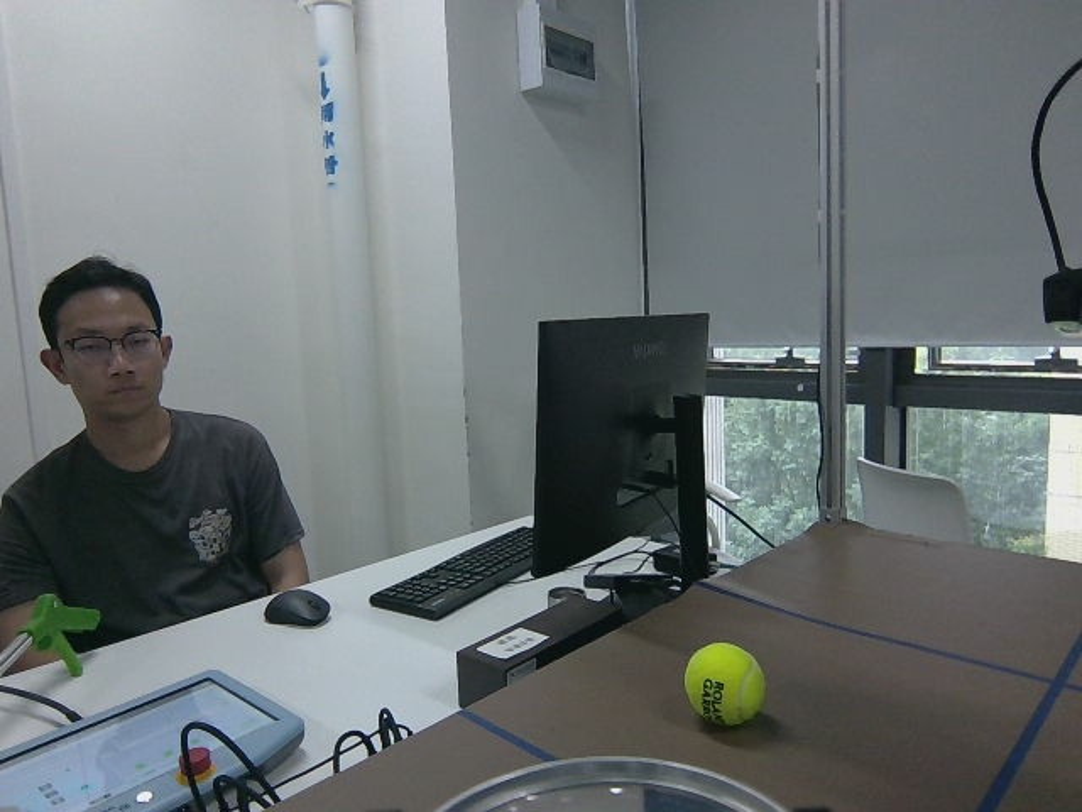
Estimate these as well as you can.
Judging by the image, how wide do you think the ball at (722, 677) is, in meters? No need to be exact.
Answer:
Looks like 0.07 meters.
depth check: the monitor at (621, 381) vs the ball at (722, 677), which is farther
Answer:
I'd go with the monitor.
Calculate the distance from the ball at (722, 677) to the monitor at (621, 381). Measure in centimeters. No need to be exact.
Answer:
approx 50 centimeters
